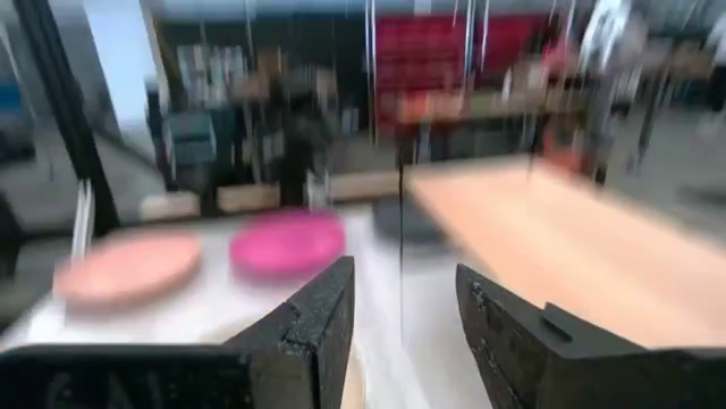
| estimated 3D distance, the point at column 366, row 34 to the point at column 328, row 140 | 343.0 centimeters |
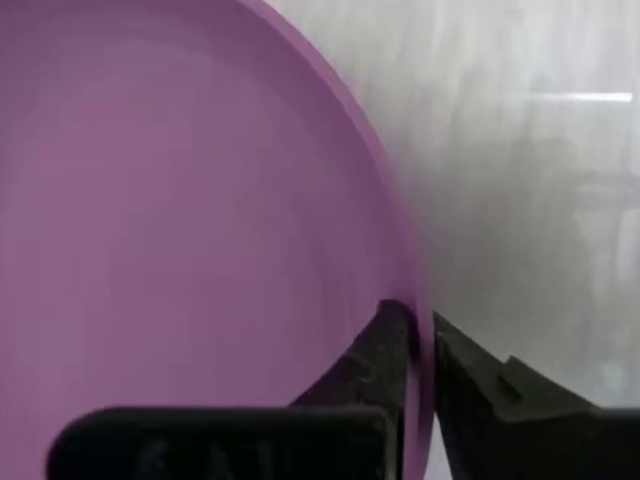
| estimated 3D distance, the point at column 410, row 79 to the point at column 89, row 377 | 14.3 centimeters |
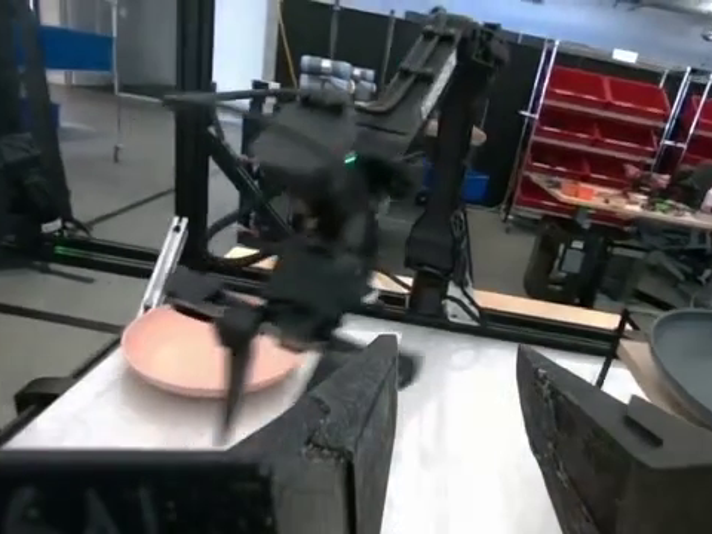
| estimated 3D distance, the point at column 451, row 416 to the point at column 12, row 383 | 172.3 centimeters |
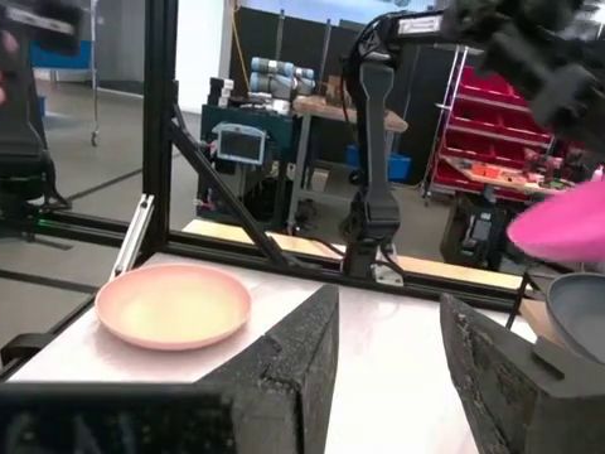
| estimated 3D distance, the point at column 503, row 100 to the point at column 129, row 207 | 327.1 centimeters |
